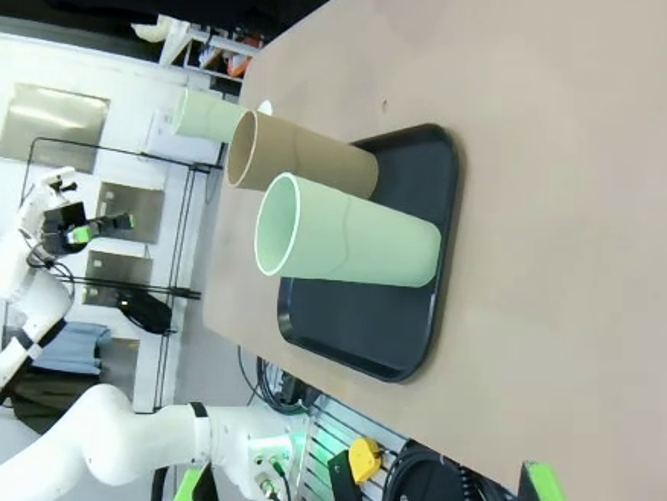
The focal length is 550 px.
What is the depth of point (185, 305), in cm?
420.8
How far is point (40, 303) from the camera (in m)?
0.94
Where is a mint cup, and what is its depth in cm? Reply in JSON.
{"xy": [319, 232], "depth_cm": 42.9}
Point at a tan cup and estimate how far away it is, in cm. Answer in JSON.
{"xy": [268, 145], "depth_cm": 53.1}
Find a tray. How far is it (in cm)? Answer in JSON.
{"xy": [373, 328], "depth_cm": 60.0}
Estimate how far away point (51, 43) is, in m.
3.31
